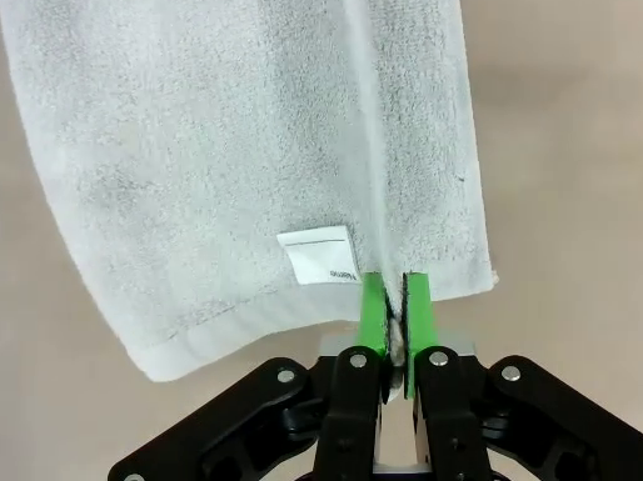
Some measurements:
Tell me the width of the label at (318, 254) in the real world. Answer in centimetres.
2.7 centimetres
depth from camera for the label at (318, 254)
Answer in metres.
Close to 0.185 metres.
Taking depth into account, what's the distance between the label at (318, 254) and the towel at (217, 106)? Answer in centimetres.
approx 7.2 centimetres
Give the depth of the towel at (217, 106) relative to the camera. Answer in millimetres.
Approximately 162 millimetres.
